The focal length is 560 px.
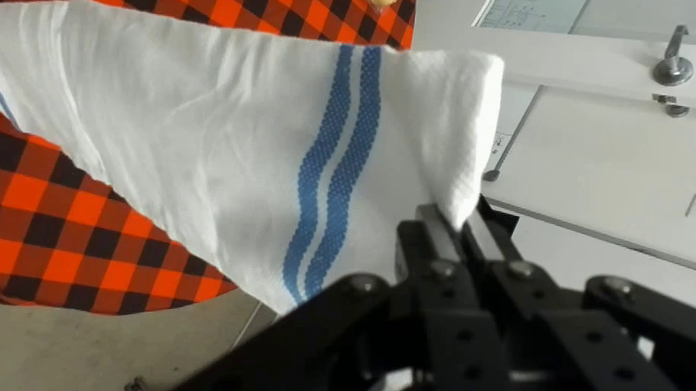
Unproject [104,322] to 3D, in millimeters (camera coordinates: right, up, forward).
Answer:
(-696, -363, 1608)

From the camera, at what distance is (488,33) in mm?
2201

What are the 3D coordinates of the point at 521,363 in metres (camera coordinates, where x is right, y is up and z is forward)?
(0.035, -0.034, 0.115)

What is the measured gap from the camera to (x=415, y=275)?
0.430 ft

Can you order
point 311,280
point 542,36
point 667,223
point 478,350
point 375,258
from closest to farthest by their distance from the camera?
point 478,350
point 375,258
point 311,280
point 667,223
point 542,36

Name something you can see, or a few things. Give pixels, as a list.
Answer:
- cloth (197,118)

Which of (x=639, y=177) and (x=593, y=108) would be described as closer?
(x=639, y=177)

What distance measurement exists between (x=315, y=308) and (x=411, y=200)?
0.233ft

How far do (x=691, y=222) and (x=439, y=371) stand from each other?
1.795 meters

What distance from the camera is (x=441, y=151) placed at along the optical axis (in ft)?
0.539

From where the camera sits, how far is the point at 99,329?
160.7cm

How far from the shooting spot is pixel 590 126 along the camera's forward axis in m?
1.903

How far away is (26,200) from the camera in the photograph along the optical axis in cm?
67.4

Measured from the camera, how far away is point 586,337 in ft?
0.325

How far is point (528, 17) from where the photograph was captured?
224.9 cm

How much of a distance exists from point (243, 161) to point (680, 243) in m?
1.700

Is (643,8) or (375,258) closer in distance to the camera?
(375,258)

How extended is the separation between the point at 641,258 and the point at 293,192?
1.700 metres
